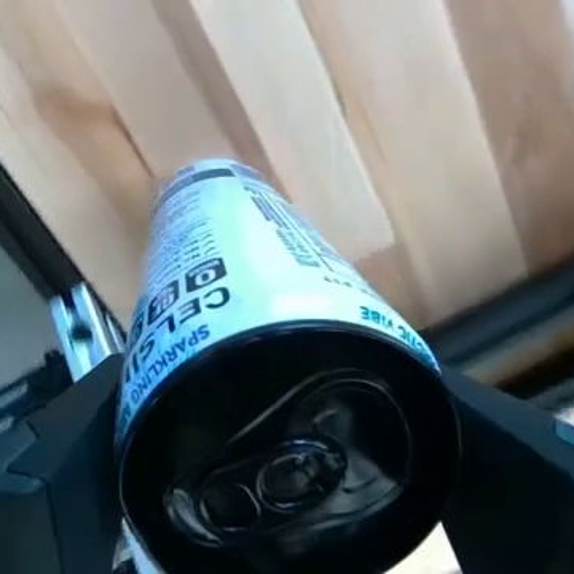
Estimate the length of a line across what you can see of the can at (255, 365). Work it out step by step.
Physical span ≈ 4.8 cm
Endpoints: (125, 365), (437, 365)
Span in pixels = 437 - 125 = 312 px
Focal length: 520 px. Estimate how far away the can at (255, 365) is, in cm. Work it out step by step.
Depth = focal length × physical span / span in pixels = 520 × 4.8 / 312 = 8.0 cm
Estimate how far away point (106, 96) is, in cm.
19.9
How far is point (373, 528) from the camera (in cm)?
8.1
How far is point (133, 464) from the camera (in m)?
0.074
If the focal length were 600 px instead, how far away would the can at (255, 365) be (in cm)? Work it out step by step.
Depth = focal length × physical span / span in pixels = 600 × 4.8 / 312 = 9.2 cm
